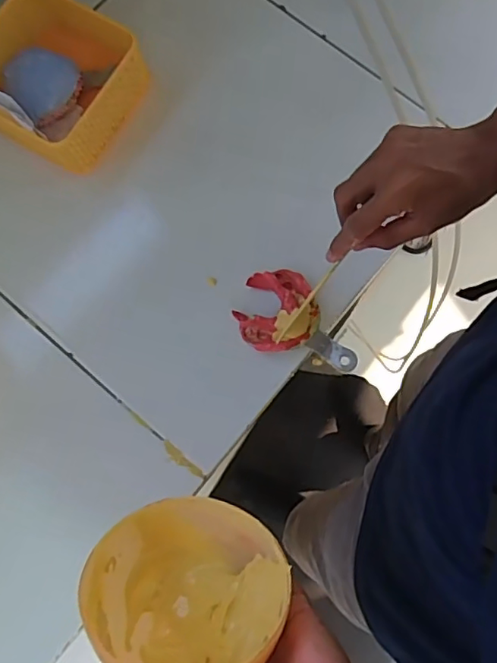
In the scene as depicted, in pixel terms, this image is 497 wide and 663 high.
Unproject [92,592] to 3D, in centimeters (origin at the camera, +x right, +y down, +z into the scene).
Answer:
(-9.3, 15.7, 34.5)

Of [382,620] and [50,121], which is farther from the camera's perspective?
[50,121]

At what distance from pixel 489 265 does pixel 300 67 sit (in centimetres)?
97.3

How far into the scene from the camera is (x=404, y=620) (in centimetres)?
42.7

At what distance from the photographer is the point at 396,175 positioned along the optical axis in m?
0.381

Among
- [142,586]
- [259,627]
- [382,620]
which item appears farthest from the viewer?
[382,620]

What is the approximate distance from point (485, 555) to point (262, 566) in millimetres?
138

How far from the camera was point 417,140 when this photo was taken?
0.386 metres

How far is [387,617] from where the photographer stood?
0.448 meters

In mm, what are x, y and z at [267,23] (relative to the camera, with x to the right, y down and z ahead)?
(20, -320, 555)

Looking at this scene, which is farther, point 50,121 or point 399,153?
point 50,121

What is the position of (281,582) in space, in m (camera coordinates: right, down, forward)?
(0.021, 0.154, 0.347)

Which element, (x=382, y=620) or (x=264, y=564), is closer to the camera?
(x=264, y=564)

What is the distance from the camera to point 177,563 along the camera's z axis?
400 millimetres

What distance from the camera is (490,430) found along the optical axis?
13.77 inches

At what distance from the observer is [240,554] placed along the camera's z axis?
0.387 meters

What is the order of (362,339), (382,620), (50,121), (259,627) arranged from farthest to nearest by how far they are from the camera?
(362,339), (50,121), (382,620), (259,627)

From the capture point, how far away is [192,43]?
1.846ft

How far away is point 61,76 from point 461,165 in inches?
14.74

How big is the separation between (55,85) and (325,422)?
969mm

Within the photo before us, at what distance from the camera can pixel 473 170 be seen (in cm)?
37.4

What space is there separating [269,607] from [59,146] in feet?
1.321

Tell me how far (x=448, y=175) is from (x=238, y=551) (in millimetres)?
299
